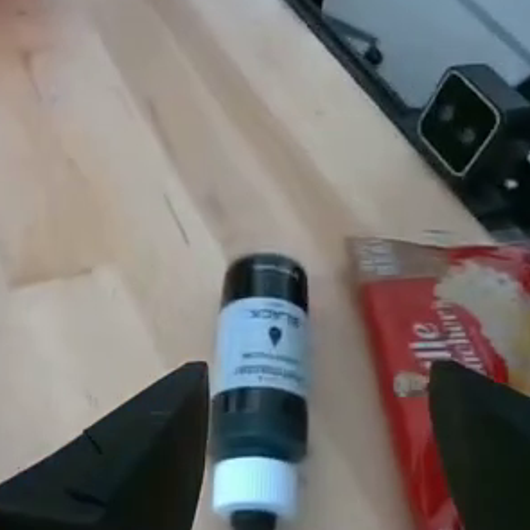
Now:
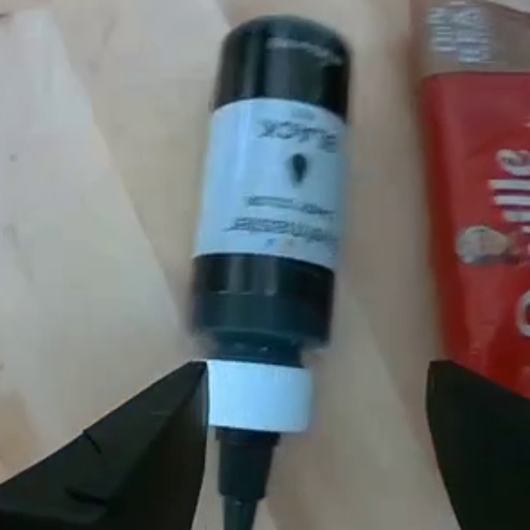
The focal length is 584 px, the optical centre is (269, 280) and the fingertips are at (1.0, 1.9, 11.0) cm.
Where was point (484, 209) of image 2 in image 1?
[409, 361]
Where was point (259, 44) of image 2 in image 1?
[246, 268]
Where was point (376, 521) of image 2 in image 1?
out of view
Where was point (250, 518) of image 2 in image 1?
out of view
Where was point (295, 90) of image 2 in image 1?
[269, 292]
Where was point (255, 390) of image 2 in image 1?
[254, 475]
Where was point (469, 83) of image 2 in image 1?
[388, 286]
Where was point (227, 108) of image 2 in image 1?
[228, 307]
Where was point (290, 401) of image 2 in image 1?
[280, 484]
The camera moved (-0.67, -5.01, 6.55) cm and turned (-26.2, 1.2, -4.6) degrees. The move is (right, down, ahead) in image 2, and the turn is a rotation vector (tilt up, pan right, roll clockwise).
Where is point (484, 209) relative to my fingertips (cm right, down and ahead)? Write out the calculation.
Same point in image 1: (409, 361)
Lens distortion: small
Corrected for the turn = (409, 361) rotated by (26.2, -1.2, 4.6) degrees = (405, 99)
Disparity in y = 99 - 209 = -110 px
Pixels from centre = 99 - 280 = -181 px
Depth = (focal length · move down - pixels from centre · move ahead) / disparity = (584 · (-5.01) - (-181) · 6.55) / (-110) = (-2925.84 - (-1185.55)) / (-110) = -1740.29 / (-110) = 15.8 cm
Right of the camera = (x - centre x) · depth / focal length = (484 - 269) · 15.8 / 584 = 5.8 cm
Down from the camera = (y - centre y) · depth / focal length = (209 - 280) · 15.8 / 584 = -1.9 cm
Offset = (right, down, depth) - fingertips = (5.8, -1.9, 15.8) - (1.0, 1.9, 11.0) = (4.8, -3.8, 4.8) cm
Would the fingertips close on that exact spot? no
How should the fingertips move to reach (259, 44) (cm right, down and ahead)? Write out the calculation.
Same point in image 1: (246, 268)
Lens distortion: small
Corrected for the turn = (246, 268) rotated by (26.2, -1.2, 4.6) degrees = (243, -25)
Disparity in y = -25 - 44 = -69 px
Pixels from centre = -25 - 280 = -305 px
Depth = (focal length · move down - pixels from centre · move ahead) / disparity = (584 · (-5.01) - (-305) · 6.55) / (-69) = (-2925.84 - (-1997.75)) / (-69) = -928.09 / (-69) = 13.5 cm
Right of the camera = (x - centre x) · depth / focal length = (259 - 269) · 13.5 / 584 = -0.2 cm
Down from the camera = (y - centre y) · depth / focal length = (44 - 280) · 13.5 / 584 = -5.5 cm
Offset = (right, down, depth) - fingertips = (-0.2, -5.5, 13.5) - (1.0, 1.9, 11.0) = (-1.2, -7.4, 2.5) cm
Would the fingertips close on that exact spot? no
